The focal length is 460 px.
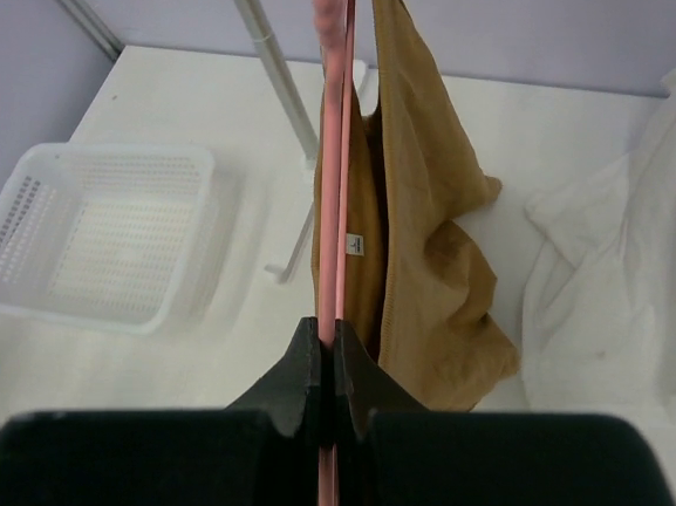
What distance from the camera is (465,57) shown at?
649 mm

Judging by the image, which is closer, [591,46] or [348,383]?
[348,383]

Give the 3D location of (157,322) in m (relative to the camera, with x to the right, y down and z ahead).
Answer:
(-0.211, 0.082, 0.532)

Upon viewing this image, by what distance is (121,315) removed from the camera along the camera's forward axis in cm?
66.5

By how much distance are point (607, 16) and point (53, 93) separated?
0.899 m

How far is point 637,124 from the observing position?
59.1cm

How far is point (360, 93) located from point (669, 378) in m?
0.543

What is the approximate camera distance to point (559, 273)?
21.24 inches

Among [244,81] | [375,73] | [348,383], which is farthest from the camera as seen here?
[244,81]

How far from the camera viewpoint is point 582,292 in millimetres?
523

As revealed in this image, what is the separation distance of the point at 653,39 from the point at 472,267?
1.092ft

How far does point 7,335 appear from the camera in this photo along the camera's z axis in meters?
0.708

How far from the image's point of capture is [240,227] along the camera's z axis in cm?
68.0

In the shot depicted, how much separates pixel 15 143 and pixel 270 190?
0.499 m

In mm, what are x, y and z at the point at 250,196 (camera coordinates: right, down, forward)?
(-133, -86, 698)

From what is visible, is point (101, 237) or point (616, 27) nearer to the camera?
point (616, 27)

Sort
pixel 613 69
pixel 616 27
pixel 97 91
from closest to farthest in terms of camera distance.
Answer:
pixel 616 27, pixel 613 69, pixel 97 91

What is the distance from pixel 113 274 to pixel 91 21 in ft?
1.686

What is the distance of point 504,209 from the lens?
0.591m

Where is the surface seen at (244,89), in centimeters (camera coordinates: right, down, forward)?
(-16.0, -27.9, 78.9)

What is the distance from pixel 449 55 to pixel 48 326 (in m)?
0.723

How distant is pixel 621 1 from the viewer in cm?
50.2
